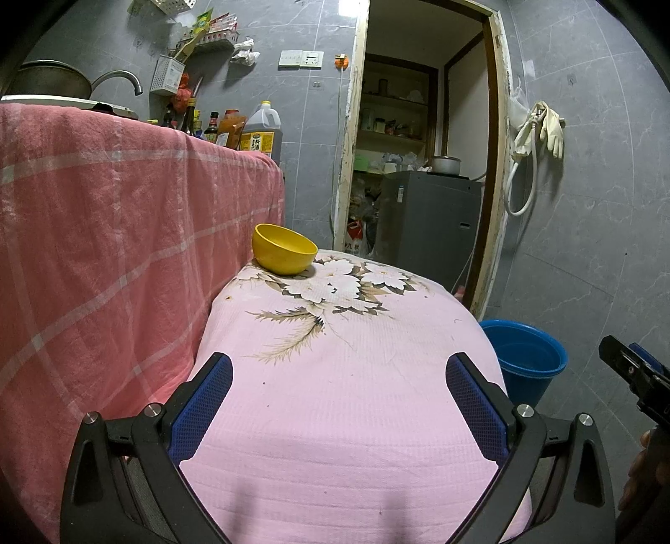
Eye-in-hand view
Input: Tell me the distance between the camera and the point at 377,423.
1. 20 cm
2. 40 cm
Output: 1
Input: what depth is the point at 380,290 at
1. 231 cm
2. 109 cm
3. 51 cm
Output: 3
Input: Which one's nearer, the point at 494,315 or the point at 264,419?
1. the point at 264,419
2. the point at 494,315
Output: 1
